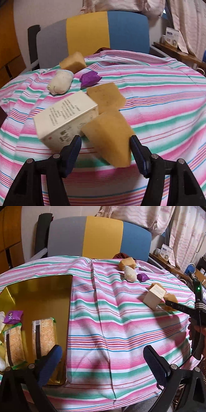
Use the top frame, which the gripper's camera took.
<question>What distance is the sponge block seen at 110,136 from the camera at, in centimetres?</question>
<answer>10.7</answer>
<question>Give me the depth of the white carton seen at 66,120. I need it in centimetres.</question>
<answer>12.1</answer>
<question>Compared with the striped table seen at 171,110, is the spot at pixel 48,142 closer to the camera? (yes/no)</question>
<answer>Yes</answer>
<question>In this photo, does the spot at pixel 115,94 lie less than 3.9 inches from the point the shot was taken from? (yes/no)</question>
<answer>No</answer>
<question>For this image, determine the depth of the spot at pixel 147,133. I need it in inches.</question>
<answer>6.0</answer>
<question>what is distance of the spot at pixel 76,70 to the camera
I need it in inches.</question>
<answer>11.9</answer>
